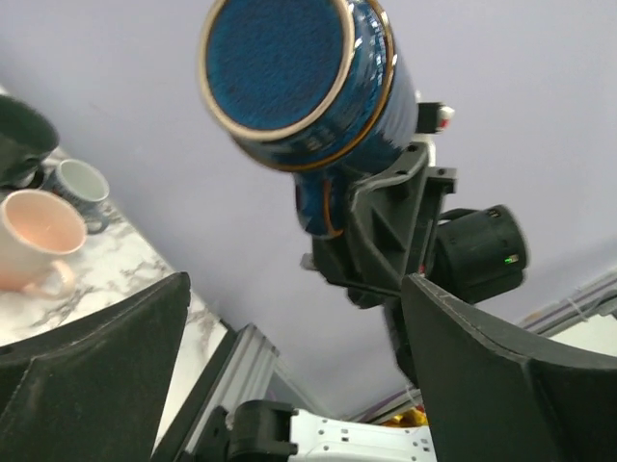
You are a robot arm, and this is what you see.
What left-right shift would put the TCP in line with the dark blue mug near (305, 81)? About 0.005 m right.
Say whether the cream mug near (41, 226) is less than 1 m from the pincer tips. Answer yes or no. Yes
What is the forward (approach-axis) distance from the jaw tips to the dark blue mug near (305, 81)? Close to 0.030 m.
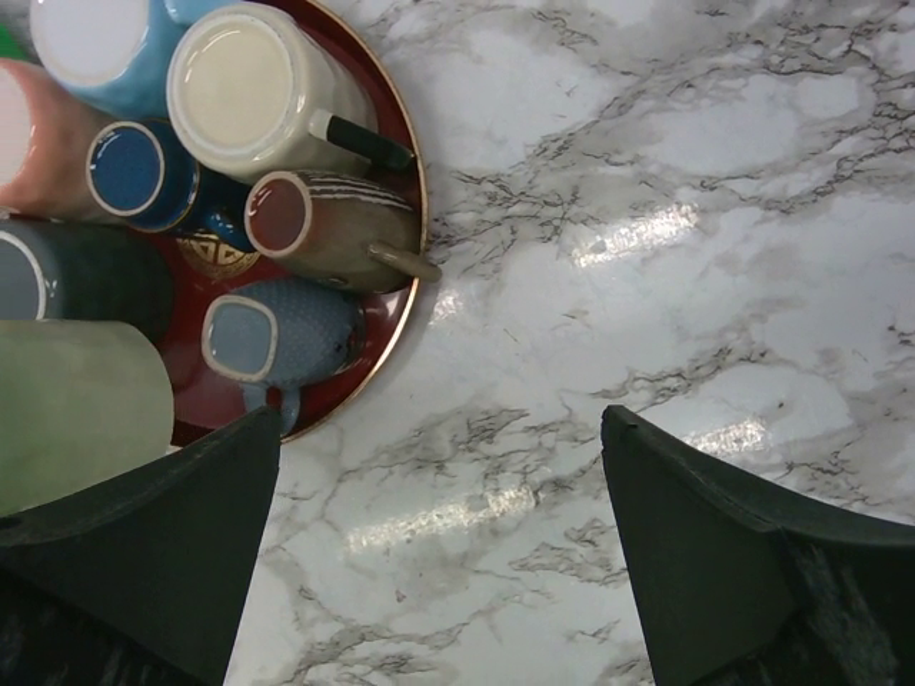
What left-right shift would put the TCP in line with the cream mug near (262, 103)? About 0.090 m left.
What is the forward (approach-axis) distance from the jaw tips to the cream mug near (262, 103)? Close to 0.187 m.
